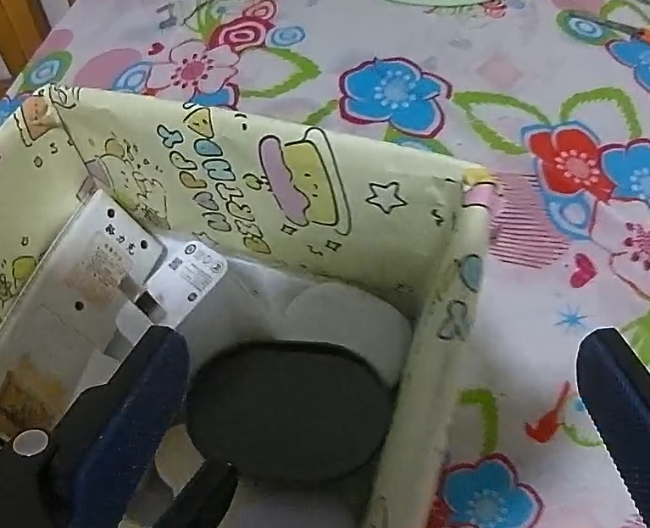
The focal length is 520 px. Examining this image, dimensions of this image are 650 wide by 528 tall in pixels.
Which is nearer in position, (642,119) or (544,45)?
(642,119)

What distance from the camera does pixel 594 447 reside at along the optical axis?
7.68 inches

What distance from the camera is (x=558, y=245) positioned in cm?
24.9

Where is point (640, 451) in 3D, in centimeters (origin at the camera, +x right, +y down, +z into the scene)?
(5.6, 3.7, 7.9)

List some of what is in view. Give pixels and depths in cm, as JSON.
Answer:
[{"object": "black oval disc", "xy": [289, 412], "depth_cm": 17.8}, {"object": "flat white carton", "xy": [64, 314], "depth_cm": 20.6}, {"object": "yellow cartoon-print box", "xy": [446, 289], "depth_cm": 14.4}]

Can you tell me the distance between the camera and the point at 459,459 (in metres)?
0.201

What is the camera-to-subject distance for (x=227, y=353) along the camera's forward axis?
0.632 ft

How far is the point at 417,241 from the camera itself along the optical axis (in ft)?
0.618

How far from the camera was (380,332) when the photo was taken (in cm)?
20.5

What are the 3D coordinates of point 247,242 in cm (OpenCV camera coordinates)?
(-3.4, -0.9, 22.5)

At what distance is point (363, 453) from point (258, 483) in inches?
1.54

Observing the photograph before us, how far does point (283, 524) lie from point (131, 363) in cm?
10.4

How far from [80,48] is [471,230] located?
1.261 feet

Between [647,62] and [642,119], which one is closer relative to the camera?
[642,119]

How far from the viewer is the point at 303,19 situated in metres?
0.376

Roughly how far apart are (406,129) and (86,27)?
1.030 feet

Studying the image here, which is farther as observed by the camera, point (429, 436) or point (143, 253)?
point (143, 253)

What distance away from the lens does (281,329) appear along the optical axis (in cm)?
21.2
